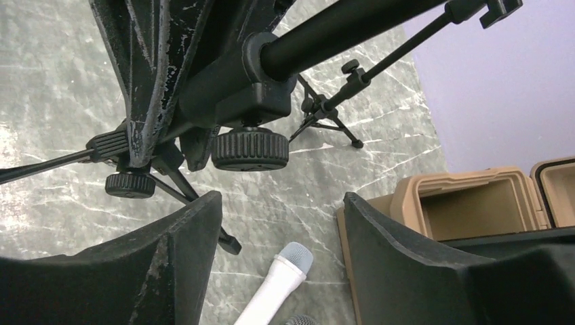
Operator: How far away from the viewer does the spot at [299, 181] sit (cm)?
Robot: 45.3cm
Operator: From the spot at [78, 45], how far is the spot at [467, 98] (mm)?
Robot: 640mm
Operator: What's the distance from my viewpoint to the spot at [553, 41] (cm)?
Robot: 44.3cm
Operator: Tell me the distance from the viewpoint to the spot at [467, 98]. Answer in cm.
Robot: 56.6cm
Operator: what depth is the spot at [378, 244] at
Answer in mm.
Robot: 88mm
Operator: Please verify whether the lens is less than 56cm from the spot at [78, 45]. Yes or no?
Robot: Yes
